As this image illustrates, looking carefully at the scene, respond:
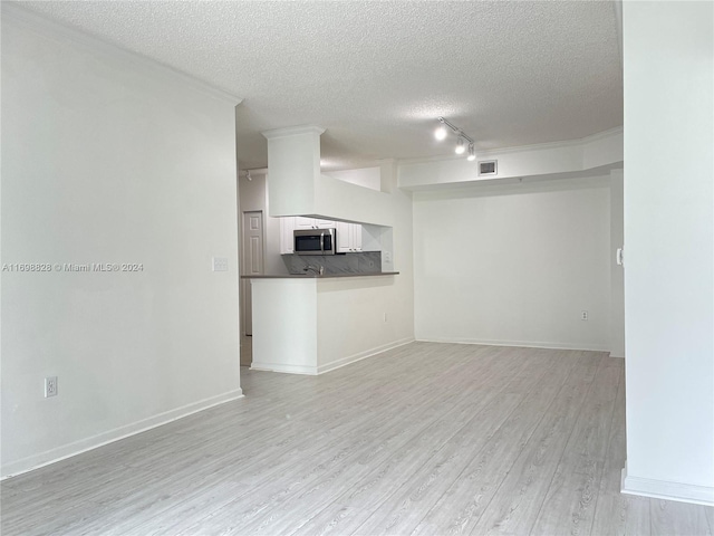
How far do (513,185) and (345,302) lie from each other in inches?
118

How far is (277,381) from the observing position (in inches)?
204

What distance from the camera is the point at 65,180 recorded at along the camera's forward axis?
316cm

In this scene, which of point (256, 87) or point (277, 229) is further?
point (277, 229)

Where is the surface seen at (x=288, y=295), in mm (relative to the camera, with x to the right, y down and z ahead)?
(-745, 297, 5664)

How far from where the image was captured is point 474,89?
4.46 m

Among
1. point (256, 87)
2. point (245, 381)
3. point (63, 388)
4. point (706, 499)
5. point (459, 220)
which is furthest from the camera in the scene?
point (459, 220)

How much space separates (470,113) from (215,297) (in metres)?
3.02

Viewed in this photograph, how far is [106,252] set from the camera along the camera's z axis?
3.41 meters

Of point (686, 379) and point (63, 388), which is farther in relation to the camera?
point (63, 388)

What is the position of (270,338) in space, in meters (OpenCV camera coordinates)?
(-0.96, 0.78, 5.78)

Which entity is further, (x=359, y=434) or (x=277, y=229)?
(x=277, y=229)

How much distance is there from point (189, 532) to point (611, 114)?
5198mm

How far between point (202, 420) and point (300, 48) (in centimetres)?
274

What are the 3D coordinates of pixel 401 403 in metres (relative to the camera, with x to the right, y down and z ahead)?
(0.36, 1.11, 4.29)

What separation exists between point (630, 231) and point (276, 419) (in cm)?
269

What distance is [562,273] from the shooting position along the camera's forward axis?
22.7 ft

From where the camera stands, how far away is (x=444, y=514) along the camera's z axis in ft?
7.73

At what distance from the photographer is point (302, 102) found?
4.72 m

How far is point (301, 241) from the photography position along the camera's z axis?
26.2 feet

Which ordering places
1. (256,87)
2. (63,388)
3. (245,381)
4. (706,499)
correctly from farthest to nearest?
1. (245,381)
2. (256,87)
3. (63,388)
4. (706,499)

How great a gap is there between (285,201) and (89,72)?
2.57 metres

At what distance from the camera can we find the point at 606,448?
315 cm
